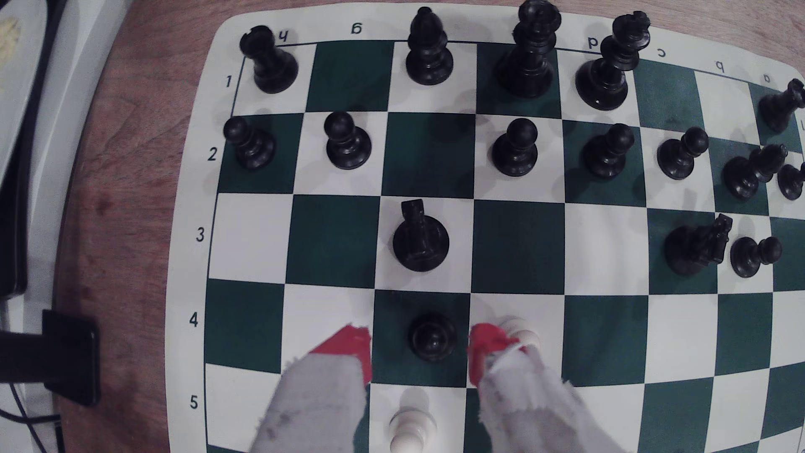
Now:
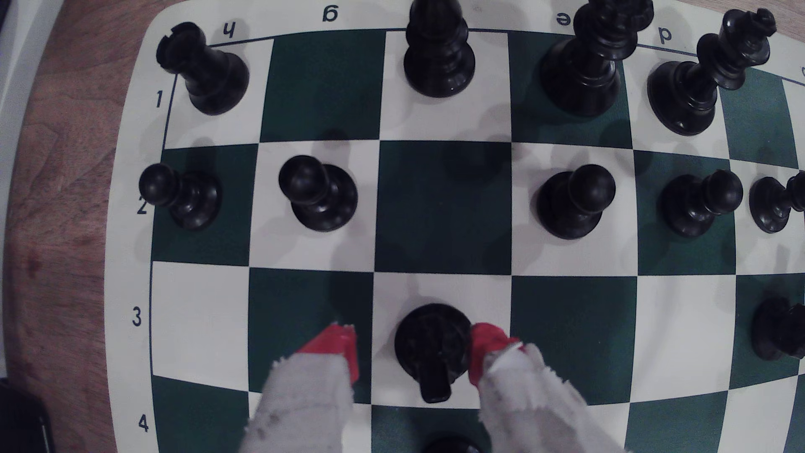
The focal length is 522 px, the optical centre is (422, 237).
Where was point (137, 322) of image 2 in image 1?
[200, 239]
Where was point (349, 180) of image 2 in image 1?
[367, 137]
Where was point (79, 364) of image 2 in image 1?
[140, 278]
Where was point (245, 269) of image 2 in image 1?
[290, 196]
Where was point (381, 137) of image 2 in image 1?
[389, 110]
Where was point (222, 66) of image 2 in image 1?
[282, 59]
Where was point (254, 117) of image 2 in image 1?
[302, 95]
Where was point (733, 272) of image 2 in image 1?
[644, 205]
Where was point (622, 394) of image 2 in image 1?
[557, 287]
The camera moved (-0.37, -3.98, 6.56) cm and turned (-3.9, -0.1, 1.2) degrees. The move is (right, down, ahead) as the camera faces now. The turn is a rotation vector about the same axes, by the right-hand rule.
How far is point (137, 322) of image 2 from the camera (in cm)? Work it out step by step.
In image 1: (200, 239)
Lens distortion: too large to triangulate
Depth ~ 14.4 cm
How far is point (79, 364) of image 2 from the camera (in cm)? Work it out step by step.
In image 1: (140, 278)
Lens distortion: too large to triangulate
Depth ~ 14.5 cm
